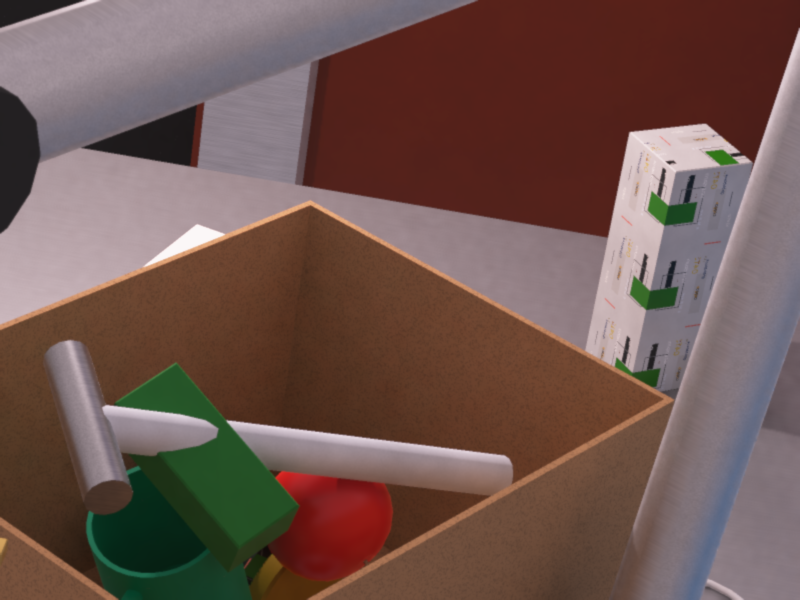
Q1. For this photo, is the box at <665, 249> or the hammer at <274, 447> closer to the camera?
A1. hammer

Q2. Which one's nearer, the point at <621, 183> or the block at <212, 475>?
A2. block at <212, 475>

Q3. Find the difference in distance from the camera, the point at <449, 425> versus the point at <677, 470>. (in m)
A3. 0.24

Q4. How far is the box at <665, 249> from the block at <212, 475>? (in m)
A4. 0.57

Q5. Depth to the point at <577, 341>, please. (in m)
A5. 2.01

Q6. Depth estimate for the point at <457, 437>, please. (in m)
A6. 1.65

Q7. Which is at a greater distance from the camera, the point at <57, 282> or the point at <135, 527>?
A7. point at <57, 282>

